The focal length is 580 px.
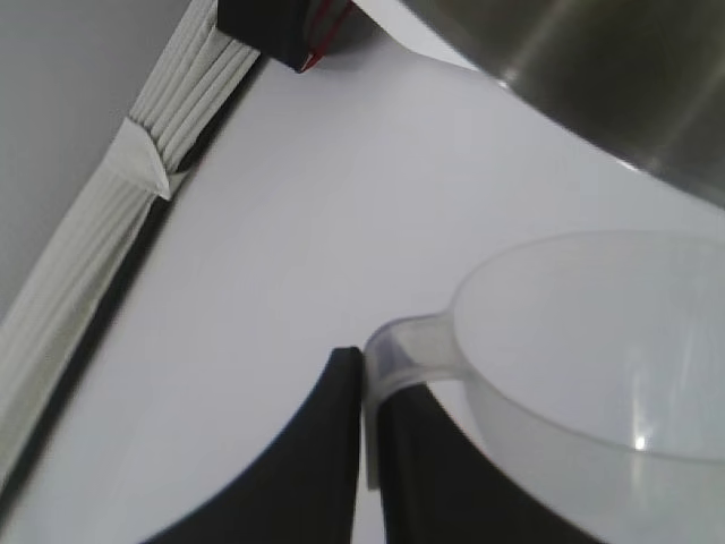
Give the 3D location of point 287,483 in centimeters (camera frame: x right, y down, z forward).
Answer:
(-1.0, 2.8, 7.3)

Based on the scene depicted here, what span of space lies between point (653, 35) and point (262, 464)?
0.540 feet

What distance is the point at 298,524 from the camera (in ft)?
0.208

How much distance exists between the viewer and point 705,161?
0.170 metres

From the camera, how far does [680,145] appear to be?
0.172 m

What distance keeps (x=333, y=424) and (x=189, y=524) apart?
29 millimetres

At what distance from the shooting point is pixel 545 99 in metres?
0.189

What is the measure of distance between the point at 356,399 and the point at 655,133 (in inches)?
5.19

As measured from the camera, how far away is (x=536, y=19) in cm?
18.2

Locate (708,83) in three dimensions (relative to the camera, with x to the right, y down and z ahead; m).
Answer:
(0.096, -0.049, 0.167)

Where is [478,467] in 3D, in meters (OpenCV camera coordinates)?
(0.015, 0.028, 0.079)

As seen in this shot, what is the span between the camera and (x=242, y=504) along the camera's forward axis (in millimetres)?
68

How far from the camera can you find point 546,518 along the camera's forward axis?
0.217 ft

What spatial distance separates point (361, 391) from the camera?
0.103 m

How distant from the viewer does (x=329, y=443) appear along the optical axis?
8.4cm

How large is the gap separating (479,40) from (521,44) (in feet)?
0.043

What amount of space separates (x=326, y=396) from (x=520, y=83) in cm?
13.3
